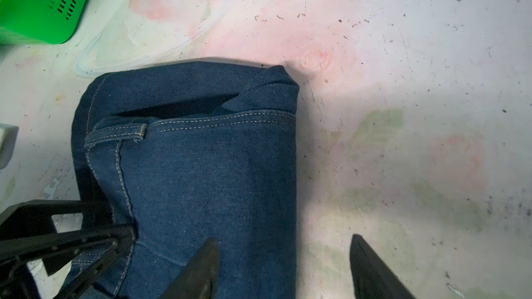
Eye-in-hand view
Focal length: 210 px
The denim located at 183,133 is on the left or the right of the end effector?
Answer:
Easy: left.
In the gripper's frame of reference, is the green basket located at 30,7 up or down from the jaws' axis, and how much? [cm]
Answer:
You'd move 9.2 cm up.
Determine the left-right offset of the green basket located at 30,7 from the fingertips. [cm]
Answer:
About 34.8 cm to the left, I think.
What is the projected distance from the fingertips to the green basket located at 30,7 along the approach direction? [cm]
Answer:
26.5 cm along the approach axis.
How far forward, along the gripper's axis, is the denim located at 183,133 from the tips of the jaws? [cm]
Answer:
8.3 cm in the pointing direction.
